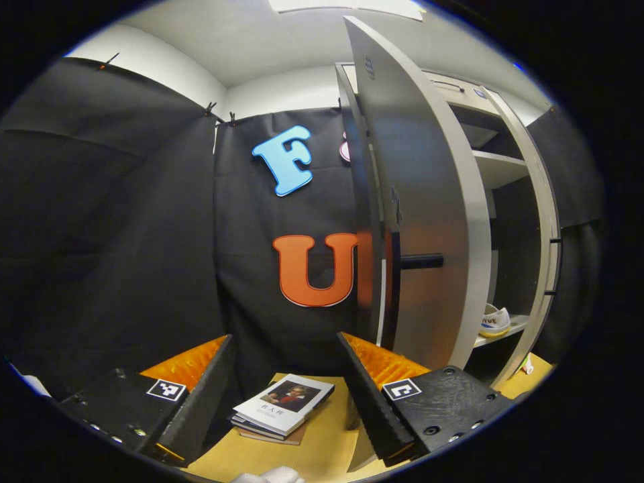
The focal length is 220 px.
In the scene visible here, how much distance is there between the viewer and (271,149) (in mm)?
825

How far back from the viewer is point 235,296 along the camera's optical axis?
30.91 inches

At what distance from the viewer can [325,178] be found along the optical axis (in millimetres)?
830

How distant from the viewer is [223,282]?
0.783 meters

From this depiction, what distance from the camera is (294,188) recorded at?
83.1 centimetres

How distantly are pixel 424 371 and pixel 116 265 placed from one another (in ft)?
2.183

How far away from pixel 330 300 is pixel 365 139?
0.665 metres

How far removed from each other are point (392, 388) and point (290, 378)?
2.195 ft

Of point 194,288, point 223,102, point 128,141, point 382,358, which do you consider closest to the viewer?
point 382,358

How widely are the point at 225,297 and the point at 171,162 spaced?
644mm

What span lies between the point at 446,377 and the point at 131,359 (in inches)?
28.41

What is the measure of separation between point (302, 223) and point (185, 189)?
1.535 feet

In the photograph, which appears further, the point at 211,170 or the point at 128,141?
the point at 211,170

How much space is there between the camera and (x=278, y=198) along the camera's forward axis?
2.726 ft

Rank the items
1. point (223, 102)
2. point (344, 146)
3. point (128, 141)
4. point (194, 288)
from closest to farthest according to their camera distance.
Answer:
1. point (128, 141)
2. point (194, 288)
3. point (344, 146)
4. point (223, 102)

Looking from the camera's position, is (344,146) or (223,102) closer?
(344,146)

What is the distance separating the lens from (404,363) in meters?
0.097

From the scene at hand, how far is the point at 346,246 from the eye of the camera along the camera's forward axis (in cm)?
81.9

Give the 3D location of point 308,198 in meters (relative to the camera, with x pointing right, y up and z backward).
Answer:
(-0.049, 0.194, -0.832)

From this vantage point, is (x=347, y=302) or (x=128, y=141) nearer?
(x=128, y=141)

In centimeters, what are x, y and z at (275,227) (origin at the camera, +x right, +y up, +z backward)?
(-18.2, 6.2, -82.6)

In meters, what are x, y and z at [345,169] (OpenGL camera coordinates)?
(0.101, 0.332, -0.827)

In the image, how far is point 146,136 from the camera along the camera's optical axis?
1.442ft
